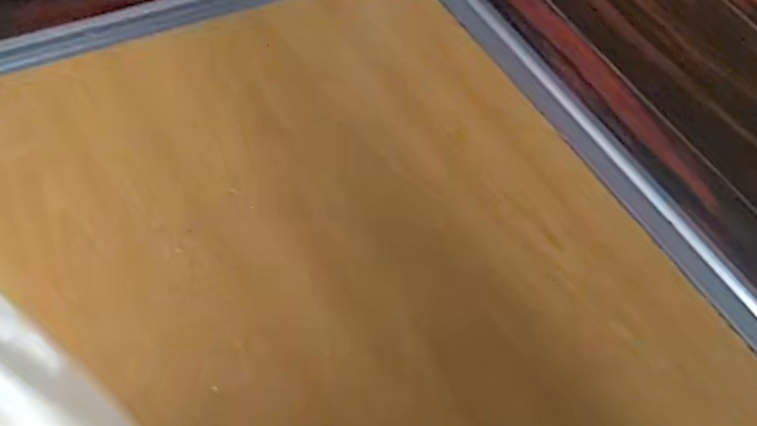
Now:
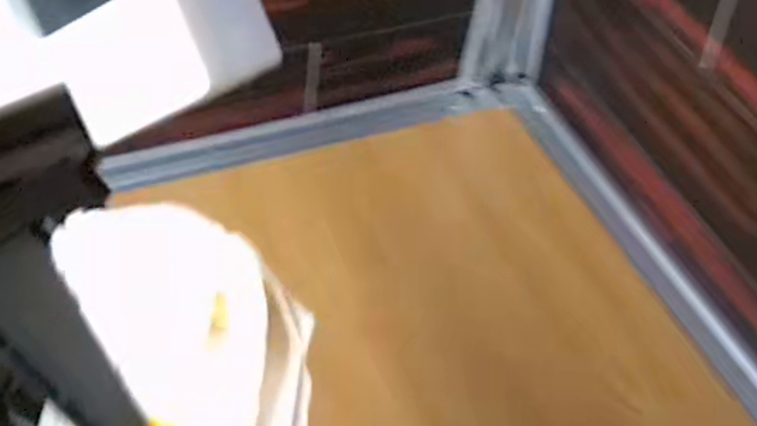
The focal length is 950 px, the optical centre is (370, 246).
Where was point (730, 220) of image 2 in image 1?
[646, 61]
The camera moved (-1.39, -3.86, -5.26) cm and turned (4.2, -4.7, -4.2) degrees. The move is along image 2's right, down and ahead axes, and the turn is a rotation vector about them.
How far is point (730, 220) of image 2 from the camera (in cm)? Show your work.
In image 1: (646, 61)
Lens distortion: small, but non-square pixels can throw off triangulation
Depth by eye ≈ 73.6 cm
